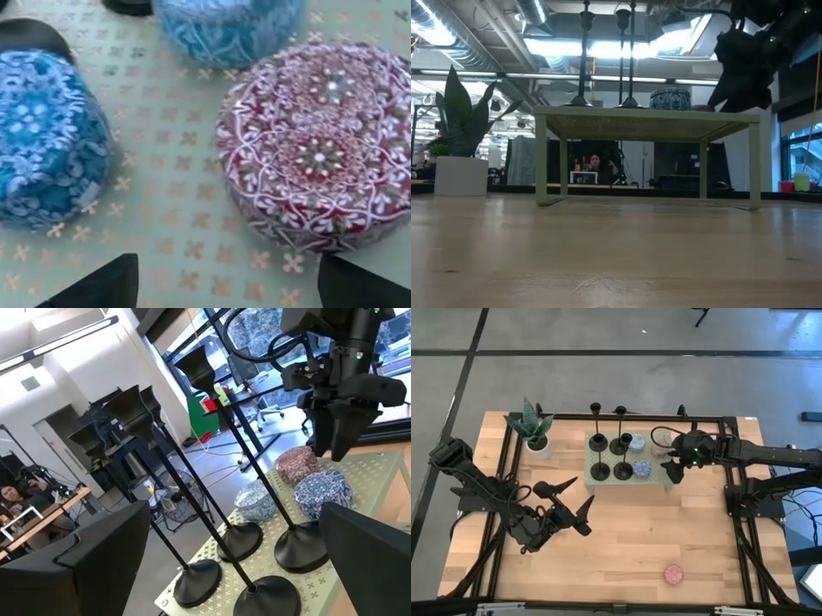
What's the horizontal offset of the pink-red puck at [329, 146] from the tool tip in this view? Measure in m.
0.023 meters to the right.
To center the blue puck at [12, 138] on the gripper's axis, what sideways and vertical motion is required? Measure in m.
0.068 meters to the left, then 0.034 meters up.
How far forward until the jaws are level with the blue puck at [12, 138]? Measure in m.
Around 0.021 meters.
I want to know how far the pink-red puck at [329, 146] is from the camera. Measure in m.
Around 0.095 meters.
